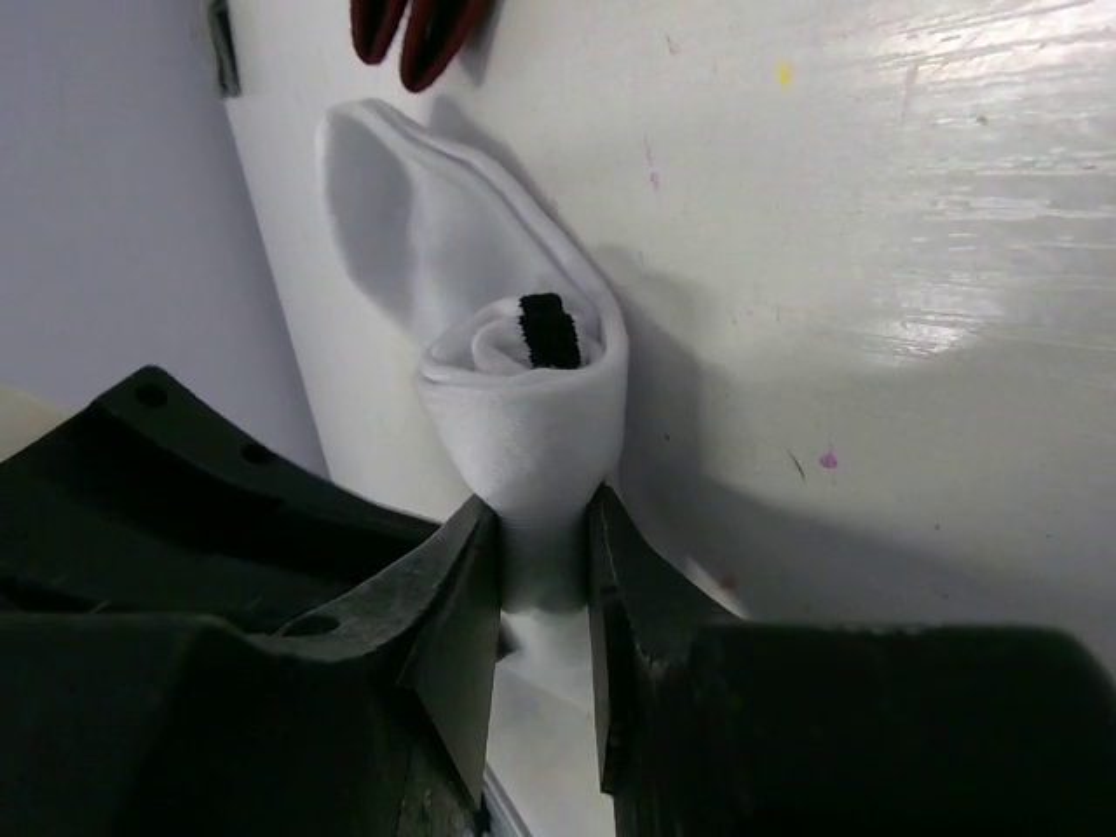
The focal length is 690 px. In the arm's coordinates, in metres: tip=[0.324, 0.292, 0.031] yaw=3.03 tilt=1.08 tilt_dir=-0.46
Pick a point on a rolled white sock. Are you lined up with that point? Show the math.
Rolled white sock: pixel (523, 393)
Going straight down, the gripper lands at: (623, 473)
Offset right in the image: about 0.008 m, ignoring height (the point only appears left of the landing spot because of the viewpoint)
Offset up in the image: about 0.033 m
Image right, in the arm's axes = (cos(yaw), sin(yaw)) = (cos(3.03), sin(3.03)) = (-0.994, 0.111)
Image up, in the arm's axes = (-sin(yaw), cos(yaw)) = (-0.111, -0.994)
Move = offset right * image right + offset up * image up = 0.008 * (-0.994, 0.111) + 0.033 * (-0.111, -0.994) = (-0.012, -0.032) m
Goal = tip + move = (0.324, 0.292) + (-0.012, -0.032) = (0.312, 0.260) m
Length of the move = sqrt((-0.012)^2 + (-0.032)^2) = 0.034 m
Lined up (within 0.02 m)? 0.034 >= 0.02, so no
